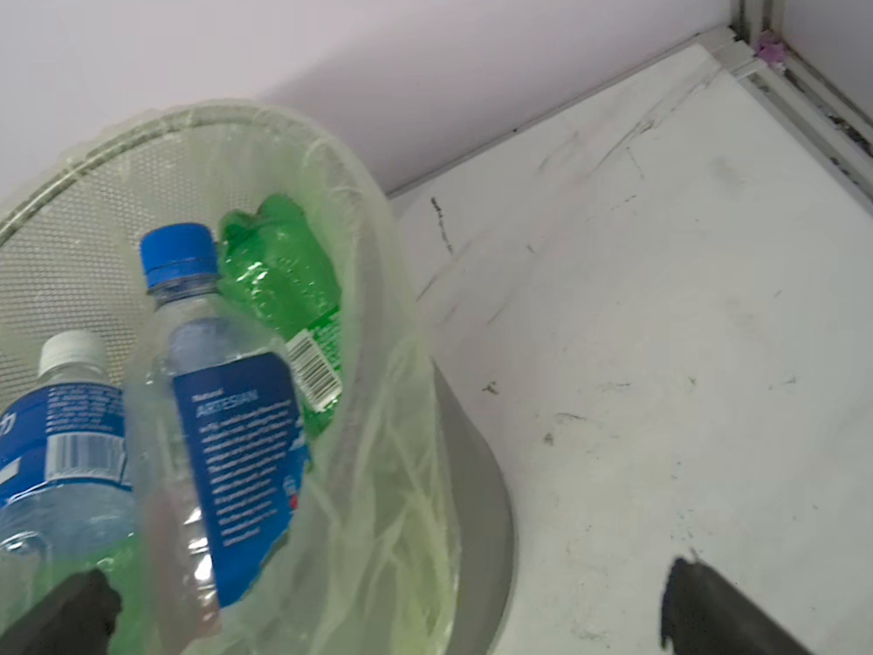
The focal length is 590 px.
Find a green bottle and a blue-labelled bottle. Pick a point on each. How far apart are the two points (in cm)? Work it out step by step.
Green bottle: pixel (278, 269), depth ~ 28.2 cm
Blue-labelled bottle: pixel (219, 455), depth ~ 20.5 cm
Gap in the image plane ~ 6.1 cm
Depth gap = 28.2 - 20.5 = 7.7 cm
Distance = sqrt(gap in the image plane**2 + depth gap**2) = sqrt(6.1**2 + 7.7**2) = 9.8 cm
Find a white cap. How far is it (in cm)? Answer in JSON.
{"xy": [73, 346], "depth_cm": 28.8}
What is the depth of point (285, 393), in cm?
22.8
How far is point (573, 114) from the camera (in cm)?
56.1
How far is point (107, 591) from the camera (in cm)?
9.6
